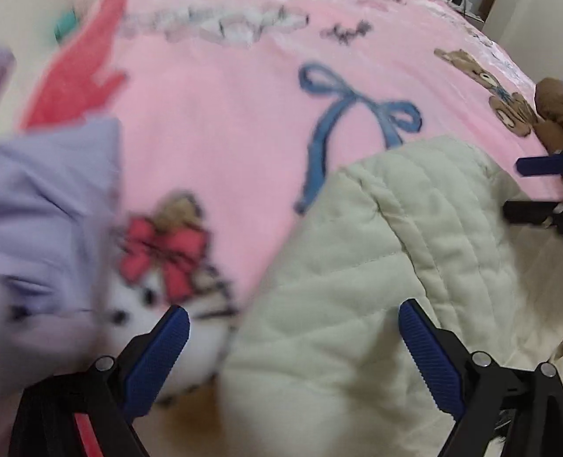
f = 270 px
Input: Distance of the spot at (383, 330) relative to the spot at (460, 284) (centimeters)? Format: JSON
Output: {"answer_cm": 5.0}
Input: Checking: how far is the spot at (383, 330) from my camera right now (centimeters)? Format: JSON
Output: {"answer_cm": 11.3}
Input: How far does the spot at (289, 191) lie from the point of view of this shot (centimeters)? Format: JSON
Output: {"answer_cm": 18.4}
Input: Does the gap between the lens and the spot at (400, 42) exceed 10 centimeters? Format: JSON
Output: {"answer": true}
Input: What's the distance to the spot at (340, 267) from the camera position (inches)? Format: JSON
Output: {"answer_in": 4.8}
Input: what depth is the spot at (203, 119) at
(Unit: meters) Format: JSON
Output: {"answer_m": 0.217}
